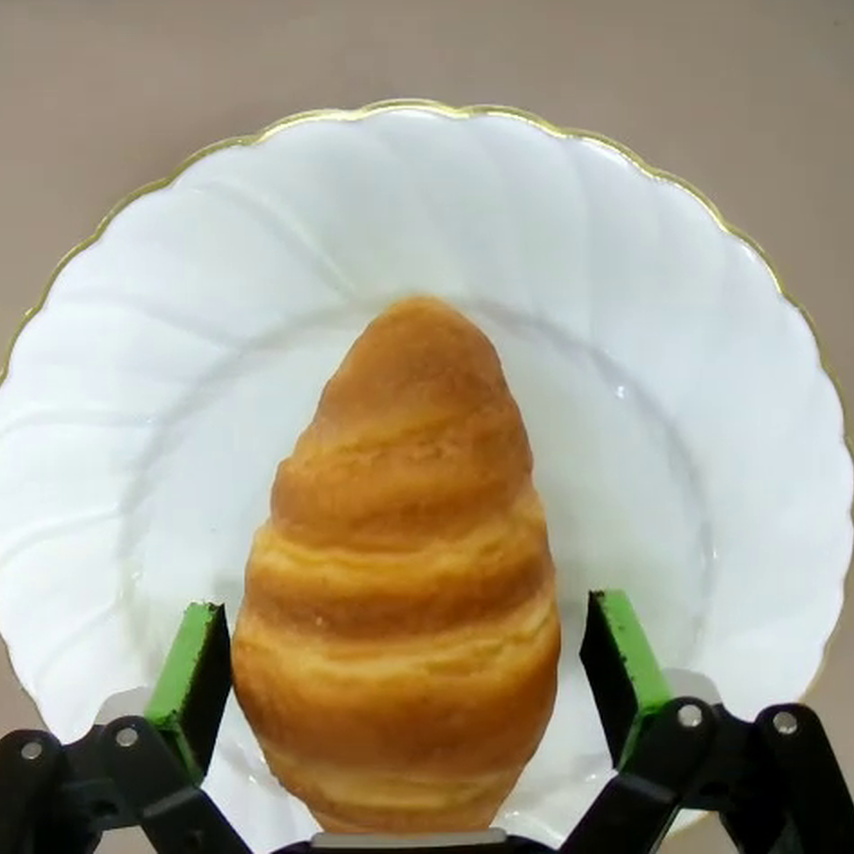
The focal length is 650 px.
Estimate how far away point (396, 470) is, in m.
0.11
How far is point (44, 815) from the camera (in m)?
0.08
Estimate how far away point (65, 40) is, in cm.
12.3
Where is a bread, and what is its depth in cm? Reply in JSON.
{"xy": [396, 633], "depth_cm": 10.9}
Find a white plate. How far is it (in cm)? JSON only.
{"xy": [180, 349], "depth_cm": 13.3}
